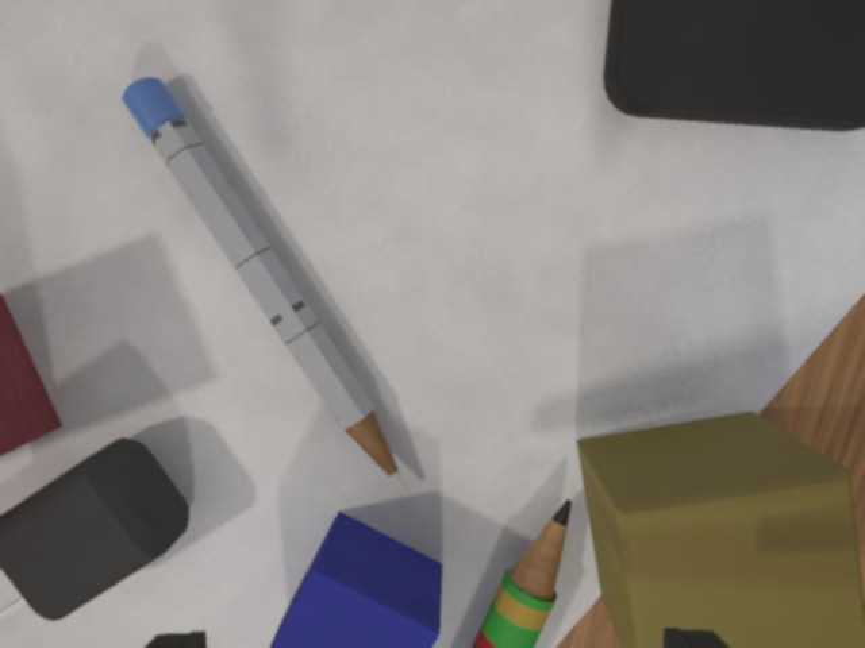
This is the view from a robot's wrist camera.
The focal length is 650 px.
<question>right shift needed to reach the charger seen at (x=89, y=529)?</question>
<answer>no</answer>
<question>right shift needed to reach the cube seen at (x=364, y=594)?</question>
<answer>no</answer>
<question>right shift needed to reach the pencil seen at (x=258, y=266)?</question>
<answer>no</answer>
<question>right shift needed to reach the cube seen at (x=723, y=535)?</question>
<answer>yes</answer>
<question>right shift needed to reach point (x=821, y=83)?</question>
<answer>yes</answer>
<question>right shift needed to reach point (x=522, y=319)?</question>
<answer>yes</answer>
